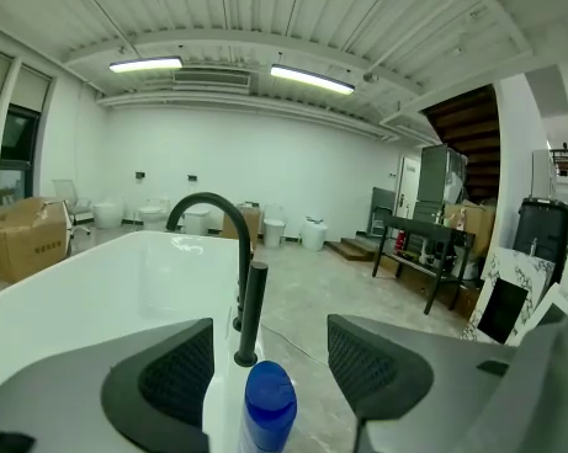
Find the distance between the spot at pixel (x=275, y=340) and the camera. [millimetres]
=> 1037 millimetres
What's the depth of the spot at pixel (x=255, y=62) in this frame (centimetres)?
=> 223.9 centimetres
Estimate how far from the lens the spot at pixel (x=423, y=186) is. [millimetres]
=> 2378 millimetres
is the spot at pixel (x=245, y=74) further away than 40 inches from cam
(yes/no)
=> Yes
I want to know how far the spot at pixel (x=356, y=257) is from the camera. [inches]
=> 118.8 inches
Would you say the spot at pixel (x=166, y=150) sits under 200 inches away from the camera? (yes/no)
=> Yes
